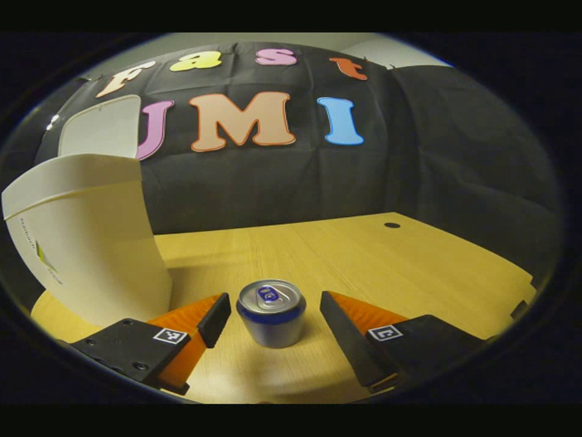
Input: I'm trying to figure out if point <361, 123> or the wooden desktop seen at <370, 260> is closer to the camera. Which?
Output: wooden desktop seen at <370, 260>
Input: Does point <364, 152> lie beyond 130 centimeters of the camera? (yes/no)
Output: No
